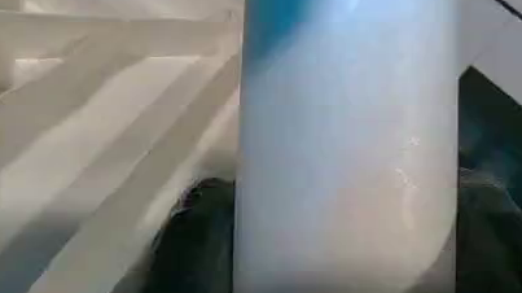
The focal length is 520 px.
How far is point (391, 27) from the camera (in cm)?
8.0
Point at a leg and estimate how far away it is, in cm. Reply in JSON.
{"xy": [347, 134], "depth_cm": 7.8}
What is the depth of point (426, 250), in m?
0.080
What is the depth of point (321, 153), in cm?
7.8
